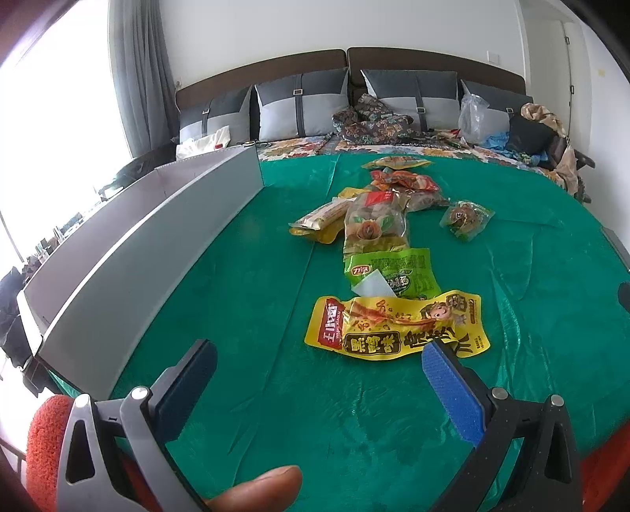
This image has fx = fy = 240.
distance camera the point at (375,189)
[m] 0.395 meters.
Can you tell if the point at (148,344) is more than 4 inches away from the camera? yes
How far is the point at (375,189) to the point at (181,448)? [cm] ~44.0 centimeters
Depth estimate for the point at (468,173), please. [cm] Depth: 47.5 centimeters.
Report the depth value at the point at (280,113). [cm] I'd estimate 118.3 centimeters.
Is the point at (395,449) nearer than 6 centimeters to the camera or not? no
